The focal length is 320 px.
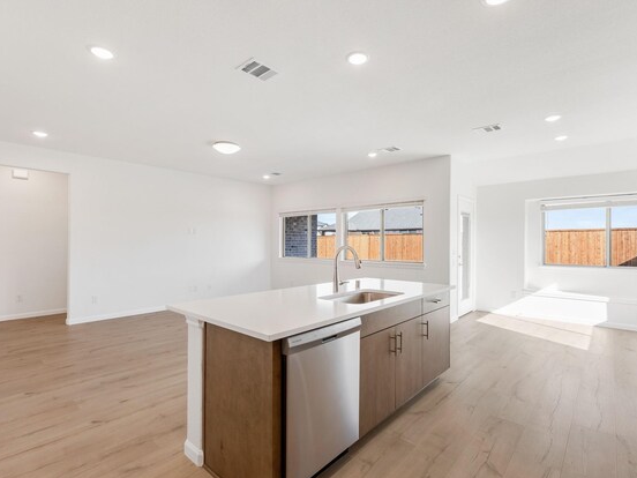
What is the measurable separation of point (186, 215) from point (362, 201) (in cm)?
338

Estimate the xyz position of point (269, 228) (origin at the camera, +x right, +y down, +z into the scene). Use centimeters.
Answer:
(-117, -27, 777)

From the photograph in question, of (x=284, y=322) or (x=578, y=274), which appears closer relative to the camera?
(x=284, y=322)

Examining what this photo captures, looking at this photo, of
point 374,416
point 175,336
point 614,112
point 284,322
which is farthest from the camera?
point 175,336

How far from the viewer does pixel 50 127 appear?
12.6 ft

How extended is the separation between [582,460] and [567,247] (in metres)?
4.64

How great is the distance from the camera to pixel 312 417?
5.32 feet

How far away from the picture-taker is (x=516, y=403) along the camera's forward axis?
102 inches

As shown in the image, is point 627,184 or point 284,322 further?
point 627,184

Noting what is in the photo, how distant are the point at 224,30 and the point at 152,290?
4.99 meters

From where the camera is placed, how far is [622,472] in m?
1.80

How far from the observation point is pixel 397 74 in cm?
252

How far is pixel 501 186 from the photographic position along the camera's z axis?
19.2 feet

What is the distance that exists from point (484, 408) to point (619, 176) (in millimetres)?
4490

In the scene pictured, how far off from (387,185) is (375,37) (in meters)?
3.67

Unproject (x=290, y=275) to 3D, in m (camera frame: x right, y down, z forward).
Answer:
(-0.64, 0.82, 7.38)

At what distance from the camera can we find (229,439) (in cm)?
167

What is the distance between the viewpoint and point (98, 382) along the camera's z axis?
9.62ft

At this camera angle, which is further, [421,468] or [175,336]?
[175,336]

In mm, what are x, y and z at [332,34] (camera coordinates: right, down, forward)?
(91, -1290, 2032)

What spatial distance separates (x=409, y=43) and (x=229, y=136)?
8.67ft

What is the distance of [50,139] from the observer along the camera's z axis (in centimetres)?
428

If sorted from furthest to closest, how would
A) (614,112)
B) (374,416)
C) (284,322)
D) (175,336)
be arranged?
(175,336)
(614,112)
(374,416)
(284,322)
